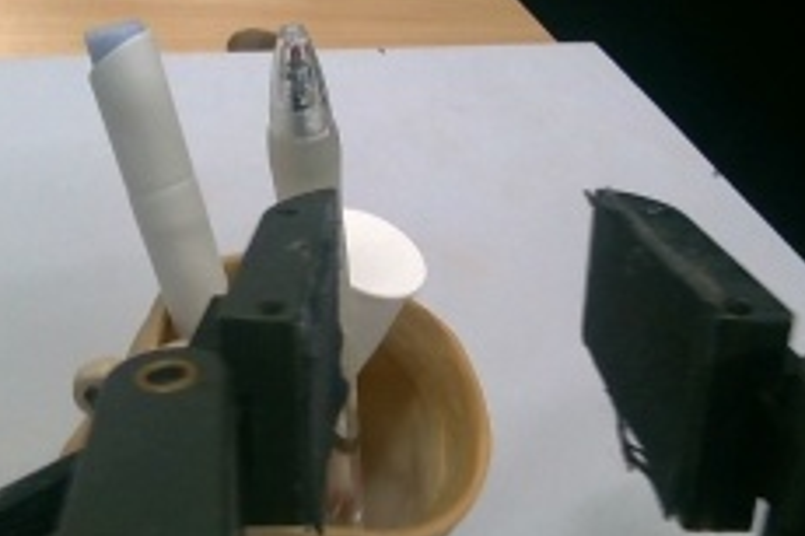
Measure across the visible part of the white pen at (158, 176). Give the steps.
True span ≈ 1.2 cm
Edge pixels: (128, 187), (191, 166)
Span in the image = √((191 - 128)² + (187 - 166)²) = 66 px
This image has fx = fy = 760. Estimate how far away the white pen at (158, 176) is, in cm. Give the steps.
Distance = focal length · true span / span in the image = 760 · 1.2 / 66 = 13.8 cm
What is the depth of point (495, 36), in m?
0.515
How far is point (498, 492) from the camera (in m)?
0.254
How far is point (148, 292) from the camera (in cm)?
24.8
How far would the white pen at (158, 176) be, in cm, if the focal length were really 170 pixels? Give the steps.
Distance = focal length · true span / span in the image = 170 · 1.2 / 66 = 3.1 cm
